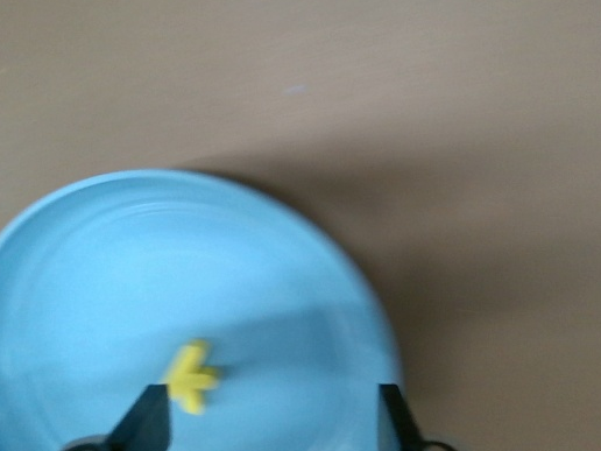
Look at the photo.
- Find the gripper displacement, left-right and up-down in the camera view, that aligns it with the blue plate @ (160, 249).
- left: 55 mm / up: 50 mm
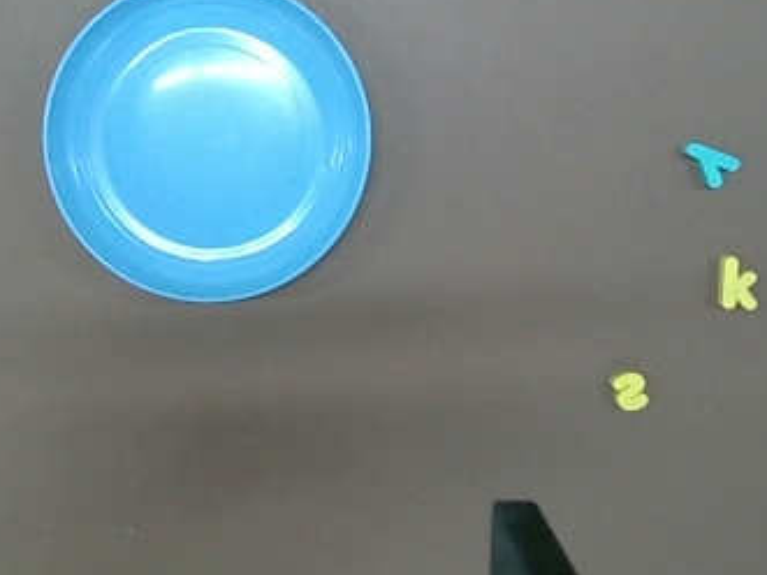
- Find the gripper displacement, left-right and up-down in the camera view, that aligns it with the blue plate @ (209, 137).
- left: 37 mm / up: 54 mm
